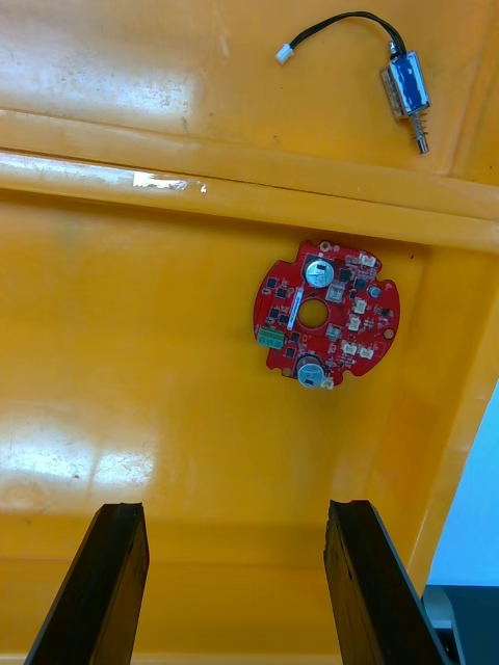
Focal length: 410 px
In reality, the round red circuit board at [361, 319] is 92mm wide.
The round red circuit board at [361, 319] lies at a distance from the adjoining yellow plastic bin at [142, 194] of about 155mm.
